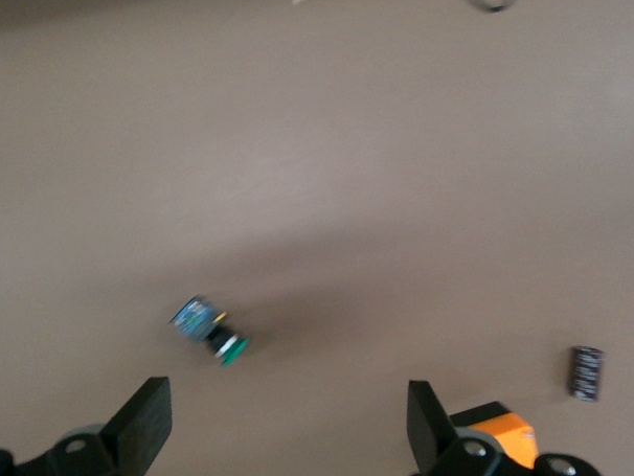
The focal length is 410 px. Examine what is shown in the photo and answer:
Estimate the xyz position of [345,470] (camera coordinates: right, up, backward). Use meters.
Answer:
(0.035, -0.285, -0.490)

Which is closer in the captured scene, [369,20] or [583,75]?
[369,20]

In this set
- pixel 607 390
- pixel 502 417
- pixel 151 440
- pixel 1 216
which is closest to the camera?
pixel 151 440

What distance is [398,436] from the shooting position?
49.4cm

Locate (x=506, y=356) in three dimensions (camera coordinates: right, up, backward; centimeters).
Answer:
(23.9, -14.9, -50.2)

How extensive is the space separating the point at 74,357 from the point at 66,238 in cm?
13.3

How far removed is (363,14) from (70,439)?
479 mm

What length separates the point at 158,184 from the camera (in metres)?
0.44

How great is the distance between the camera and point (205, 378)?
1.522 ft

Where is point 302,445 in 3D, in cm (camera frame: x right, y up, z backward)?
(-1.7, -24.9, -48.2)

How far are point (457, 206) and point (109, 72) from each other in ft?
1.37

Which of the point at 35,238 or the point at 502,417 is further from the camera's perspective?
the point at 502,417

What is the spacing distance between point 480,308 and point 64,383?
49.1cm

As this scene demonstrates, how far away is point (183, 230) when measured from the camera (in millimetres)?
450

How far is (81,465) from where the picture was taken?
99 mm

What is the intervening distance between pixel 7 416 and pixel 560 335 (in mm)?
658

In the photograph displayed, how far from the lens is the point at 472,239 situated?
1.596 feet

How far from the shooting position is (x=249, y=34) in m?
0.44

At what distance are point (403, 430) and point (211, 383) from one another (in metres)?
0.24

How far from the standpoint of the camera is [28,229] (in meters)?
0.43

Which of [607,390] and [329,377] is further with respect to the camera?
[607,390]

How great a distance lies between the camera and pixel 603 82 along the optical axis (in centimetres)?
49.1

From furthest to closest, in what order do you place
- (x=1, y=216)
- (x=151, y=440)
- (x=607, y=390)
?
(x=607, y=390) > (x=1, y=216) > (x=151, y=440)
